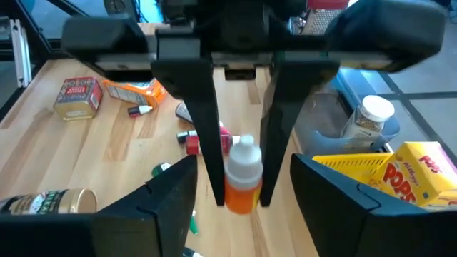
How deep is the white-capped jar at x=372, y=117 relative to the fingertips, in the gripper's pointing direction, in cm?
22.8 centimeters
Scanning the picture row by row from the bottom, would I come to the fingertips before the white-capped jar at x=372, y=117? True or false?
true
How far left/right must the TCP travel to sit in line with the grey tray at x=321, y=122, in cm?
right by 18.2 centimeters
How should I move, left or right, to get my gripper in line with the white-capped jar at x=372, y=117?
right
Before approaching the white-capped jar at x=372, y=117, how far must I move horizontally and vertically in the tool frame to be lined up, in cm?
right by 20.4 centimeters, down by 5.1 centimeters
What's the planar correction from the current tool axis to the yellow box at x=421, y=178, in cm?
right by 21.4 centimeters, down by 9.3 centimeters
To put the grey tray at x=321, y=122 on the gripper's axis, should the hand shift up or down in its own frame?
down
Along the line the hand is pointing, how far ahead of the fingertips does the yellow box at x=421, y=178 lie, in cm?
13.1 centimeters
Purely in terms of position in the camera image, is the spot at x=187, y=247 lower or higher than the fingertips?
lower
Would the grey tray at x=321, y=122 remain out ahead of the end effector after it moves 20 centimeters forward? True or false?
true
